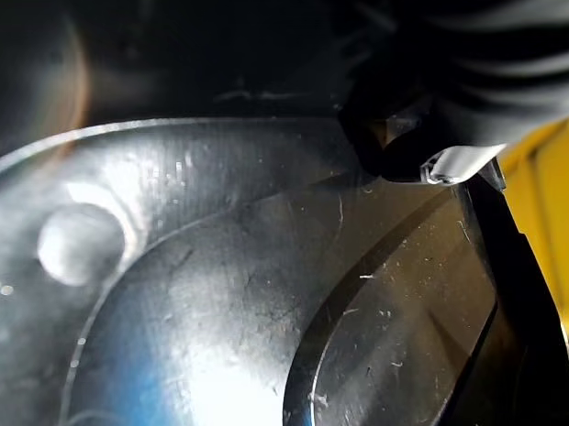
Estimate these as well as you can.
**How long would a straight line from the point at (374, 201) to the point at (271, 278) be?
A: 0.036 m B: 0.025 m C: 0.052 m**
C

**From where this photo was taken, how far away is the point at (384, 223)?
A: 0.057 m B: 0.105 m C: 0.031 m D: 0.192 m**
B

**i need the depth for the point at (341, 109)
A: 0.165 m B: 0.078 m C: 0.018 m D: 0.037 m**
B

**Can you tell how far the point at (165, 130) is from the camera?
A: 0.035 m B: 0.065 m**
B

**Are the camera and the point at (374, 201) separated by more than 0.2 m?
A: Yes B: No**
B

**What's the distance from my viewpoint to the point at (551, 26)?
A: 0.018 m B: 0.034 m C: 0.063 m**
B

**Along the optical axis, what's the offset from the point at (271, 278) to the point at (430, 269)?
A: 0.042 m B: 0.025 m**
A

